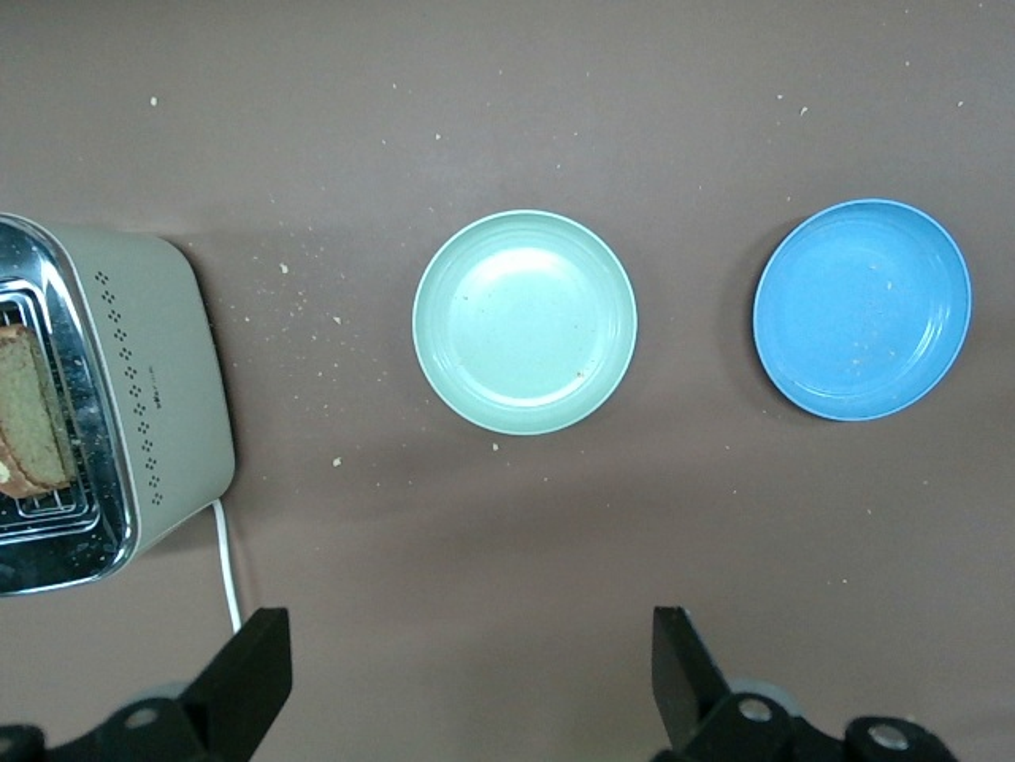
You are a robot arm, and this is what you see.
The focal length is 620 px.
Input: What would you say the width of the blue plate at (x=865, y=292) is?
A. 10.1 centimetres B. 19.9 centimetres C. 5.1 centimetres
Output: B
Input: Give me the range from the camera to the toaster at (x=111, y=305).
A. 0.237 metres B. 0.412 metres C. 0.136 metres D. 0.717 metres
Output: B
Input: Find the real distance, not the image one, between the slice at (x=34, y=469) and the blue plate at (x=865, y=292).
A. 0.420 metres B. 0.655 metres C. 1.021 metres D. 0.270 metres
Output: B
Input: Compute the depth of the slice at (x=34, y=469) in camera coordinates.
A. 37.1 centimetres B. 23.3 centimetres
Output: A
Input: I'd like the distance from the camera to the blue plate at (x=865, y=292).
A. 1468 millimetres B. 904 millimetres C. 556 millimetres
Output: C
